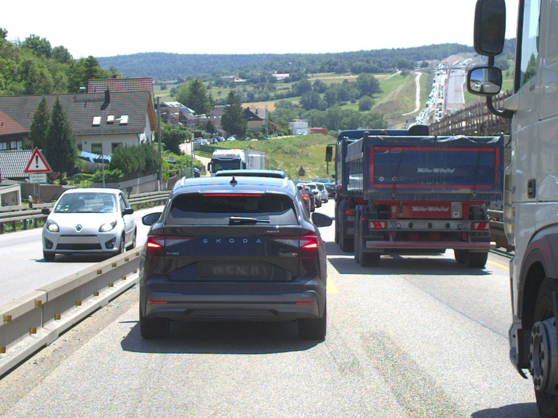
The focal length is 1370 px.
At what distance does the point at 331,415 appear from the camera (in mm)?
9119

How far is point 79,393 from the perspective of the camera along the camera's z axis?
9.93 m

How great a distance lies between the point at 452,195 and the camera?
2441 cm

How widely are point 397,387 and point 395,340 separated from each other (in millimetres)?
3155

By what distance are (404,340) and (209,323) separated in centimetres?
220

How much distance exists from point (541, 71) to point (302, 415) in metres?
2.75

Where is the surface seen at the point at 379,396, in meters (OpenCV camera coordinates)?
(0.73, 1.35, 9.90)

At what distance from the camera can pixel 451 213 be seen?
2491cm

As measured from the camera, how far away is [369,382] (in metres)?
10.6

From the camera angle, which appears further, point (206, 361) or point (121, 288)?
point (121, 288)

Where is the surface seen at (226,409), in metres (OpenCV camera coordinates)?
(-0.36, 1.36, 9.33)

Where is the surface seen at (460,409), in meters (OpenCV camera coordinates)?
(1.26, 1.38, 9.52)

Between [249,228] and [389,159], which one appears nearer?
[249,228]

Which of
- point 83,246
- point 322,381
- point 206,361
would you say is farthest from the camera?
point 83,246

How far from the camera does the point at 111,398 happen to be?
9805mm

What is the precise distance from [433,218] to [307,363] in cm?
1343

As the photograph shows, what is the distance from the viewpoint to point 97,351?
12592 mm

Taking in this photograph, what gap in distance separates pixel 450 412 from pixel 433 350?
139 inches

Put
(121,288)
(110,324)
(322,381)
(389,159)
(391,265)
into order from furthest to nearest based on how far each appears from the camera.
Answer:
(391,265), (389,159), (121,288), (110,324), (322,381)

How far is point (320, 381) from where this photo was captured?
10.7 metres

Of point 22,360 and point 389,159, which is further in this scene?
point 389,159

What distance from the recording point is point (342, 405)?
949cm

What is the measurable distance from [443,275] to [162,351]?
11.8 metres
